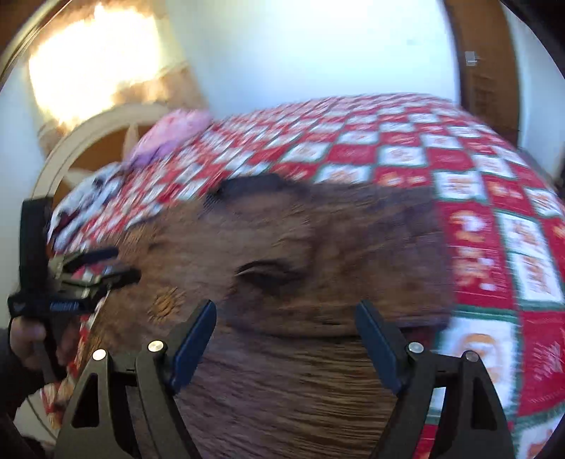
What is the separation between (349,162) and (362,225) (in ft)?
0.59

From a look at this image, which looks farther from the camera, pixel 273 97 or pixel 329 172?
pixel 273 97

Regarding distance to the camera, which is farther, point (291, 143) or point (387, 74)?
point (387, 74)

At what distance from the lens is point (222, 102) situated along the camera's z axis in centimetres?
209.0

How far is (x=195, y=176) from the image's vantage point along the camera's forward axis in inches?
21.78

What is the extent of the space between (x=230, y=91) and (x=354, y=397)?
2.68 m

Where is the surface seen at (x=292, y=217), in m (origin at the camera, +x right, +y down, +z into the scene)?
(0.010, -0.030, 0.261)

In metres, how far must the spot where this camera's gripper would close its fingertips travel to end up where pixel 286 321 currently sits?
0.05

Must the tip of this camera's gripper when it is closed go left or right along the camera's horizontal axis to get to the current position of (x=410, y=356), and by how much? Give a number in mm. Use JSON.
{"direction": "right", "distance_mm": 45}

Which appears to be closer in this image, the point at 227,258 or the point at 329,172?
the point at 227,258

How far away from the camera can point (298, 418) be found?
0.11 meters

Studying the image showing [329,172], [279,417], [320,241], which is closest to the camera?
[279,417]

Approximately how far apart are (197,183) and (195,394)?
18.93 inches

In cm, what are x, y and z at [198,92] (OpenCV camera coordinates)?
(-82.2, -142.5, 157.7)

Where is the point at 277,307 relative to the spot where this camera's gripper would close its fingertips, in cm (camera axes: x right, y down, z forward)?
(-0.7, 2.0, 5.3)

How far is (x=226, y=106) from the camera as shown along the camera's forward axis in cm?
211.1

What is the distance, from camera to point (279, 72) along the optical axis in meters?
1.68

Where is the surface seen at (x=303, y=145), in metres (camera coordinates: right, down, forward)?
(0.040, -0.210, 0.438)

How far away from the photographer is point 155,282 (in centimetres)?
25.0

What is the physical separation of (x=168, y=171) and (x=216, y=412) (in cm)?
78.8

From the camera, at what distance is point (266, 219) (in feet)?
0.89

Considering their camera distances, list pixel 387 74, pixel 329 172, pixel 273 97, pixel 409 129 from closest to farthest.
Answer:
pixel 329 172
pixel 409 129
pixel 387 74
pixel 273 97

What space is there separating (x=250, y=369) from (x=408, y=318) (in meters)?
0.13

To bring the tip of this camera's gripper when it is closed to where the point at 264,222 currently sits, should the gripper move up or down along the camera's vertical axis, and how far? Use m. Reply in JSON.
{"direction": "up", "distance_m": 0.062}

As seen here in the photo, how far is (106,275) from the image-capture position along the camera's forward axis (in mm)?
142

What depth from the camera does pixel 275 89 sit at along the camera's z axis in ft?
6.02

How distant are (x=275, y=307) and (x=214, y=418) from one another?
0.11 meters
